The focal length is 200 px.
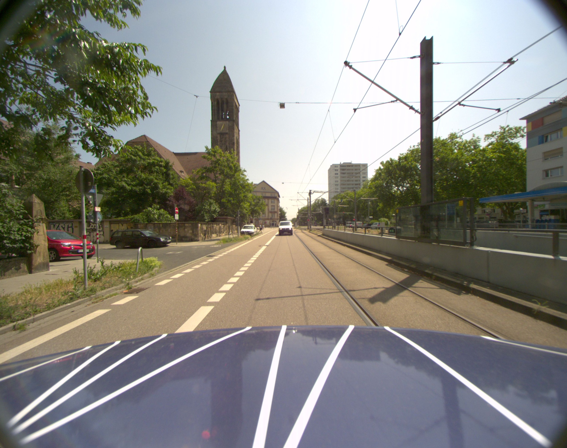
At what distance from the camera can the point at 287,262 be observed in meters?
8.75

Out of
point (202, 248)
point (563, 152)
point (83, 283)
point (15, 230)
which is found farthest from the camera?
point (563, 152)

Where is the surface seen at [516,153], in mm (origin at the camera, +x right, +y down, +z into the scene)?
(49201, -15450, 42195)

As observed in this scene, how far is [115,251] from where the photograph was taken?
48.6 ft

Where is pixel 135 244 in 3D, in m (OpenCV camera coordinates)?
(-11.43, 1.43, 15.25)

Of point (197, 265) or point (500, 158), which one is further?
point (500, 158)

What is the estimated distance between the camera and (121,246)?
15239mm

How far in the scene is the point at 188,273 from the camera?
735 centimetres

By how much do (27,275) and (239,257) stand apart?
7.26 meters

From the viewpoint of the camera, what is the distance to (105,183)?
74.9 feet

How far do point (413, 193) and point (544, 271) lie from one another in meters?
50.2

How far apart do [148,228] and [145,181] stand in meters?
7.10

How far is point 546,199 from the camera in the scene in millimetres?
27874

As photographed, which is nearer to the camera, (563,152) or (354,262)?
(354,262)

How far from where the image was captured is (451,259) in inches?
201

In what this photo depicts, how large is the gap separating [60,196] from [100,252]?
15.8 m

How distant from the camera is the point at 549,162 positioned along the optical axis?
3102 centimetres

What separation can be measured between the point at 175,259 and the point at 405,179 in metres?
48.9

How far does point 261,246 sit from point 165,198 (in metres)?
21.5

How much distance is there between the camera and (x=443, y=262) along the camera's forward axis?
5437 millimetres

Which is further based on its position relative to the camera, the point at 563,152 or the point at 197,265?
the point at 563,152

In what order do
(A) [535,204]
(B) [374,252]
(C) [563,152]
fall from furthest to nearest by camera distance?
1. (A) [535,204]
2. (C) [563,152]
3. (B) [374,252]

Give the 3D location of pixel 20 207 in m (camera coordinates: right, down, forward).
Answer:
(-8.92, -0.64, 6.72)
